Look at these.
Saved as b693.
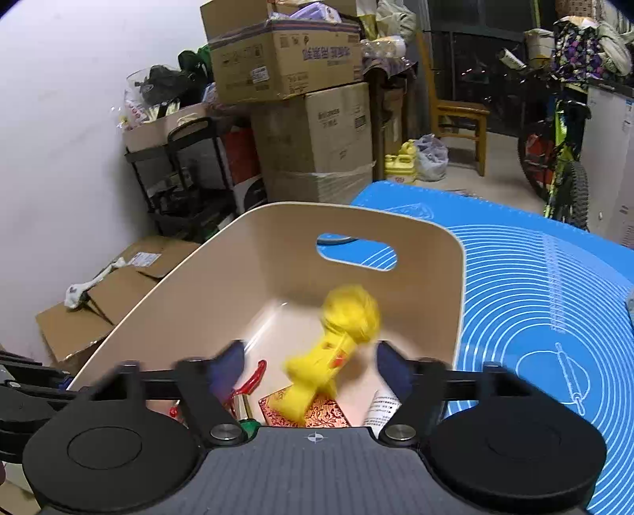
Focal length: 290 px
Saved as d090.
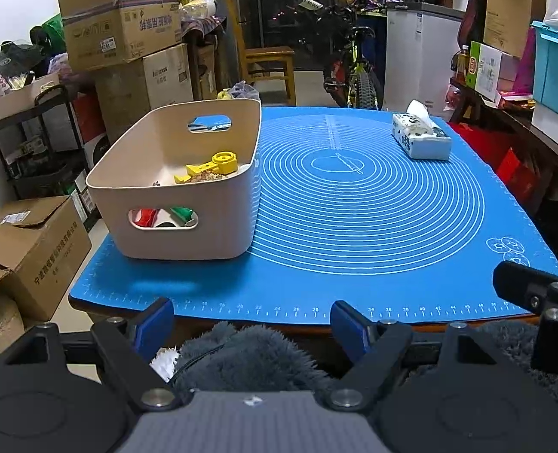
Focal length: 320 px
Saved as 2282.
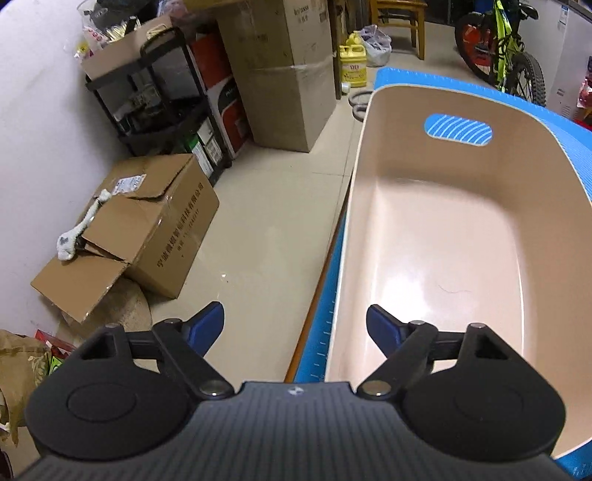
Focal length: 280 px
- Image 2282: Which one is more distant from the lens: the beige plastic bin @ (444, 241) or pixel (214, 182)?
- Between the beige plastic bin @ (444, 241) and pixel (214, 182), the one lying at greater depth is pixel (214, 182).
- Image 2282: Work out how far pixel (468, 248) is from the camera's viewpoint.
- Pixel (468, 248) is at a depth of 250mm.
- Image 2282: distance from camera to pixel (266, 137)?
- The range from the camera to pixel (266, 137) is 1057mm.
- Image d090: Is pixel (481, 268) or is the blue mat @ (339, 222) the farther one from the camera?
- Of pixel (481, 268) and the blue mat @ (339, 222), the one farther from the camera is the blue mat @ (339, 222).
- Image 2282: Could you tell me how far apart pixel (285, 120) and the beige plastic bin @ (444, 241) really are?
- The beige plastic bin @ (444, 241) lies at a distance from pixel (285, 120) of about 844mm.
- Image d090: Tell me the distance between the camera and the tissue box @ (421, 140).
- The tissue box @ (421, 140) lies at roughly 570mm from the camera.
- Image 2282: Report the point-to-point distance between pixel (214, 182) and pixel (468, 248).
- The Euclidean distance from pixel (214, 182) to pixel (468, 248) measures 939mm.
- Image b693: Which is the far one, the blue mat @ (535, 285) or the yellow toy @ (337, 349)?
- Depth comparison of the blue mat @ (535, 285) and the yellow toy @ (337, 349): the farther is the blue mat.
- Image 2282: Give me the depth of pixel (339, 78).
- Seen from the camera, pixel (339, 78) lies at a depth of 1136mm.
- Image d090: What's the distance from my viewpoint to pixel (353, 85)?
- Pixel (353, 85) is at a depth of 1288mm.
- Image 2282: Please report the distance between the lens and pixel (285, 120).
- Along the camera's viewing axis, pixel (285, 120) is 948mm out.
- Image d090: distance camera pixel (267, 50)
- Relative to the camera, pixel (267, 50) sits at a depth of 2056mm.
